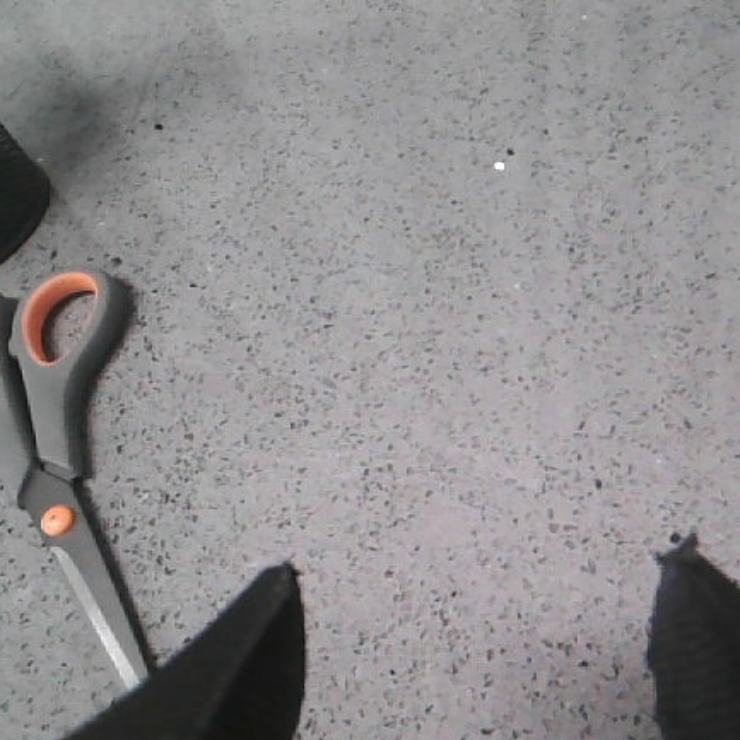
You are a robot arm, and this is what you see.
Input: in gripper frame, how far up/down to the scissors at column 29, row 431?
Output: 44 millimeters down.
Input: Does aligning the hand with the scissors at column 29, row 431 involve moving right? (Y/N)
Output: N.
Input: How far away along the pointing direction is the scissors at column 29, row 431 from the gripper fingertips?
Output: 171 millimeters.
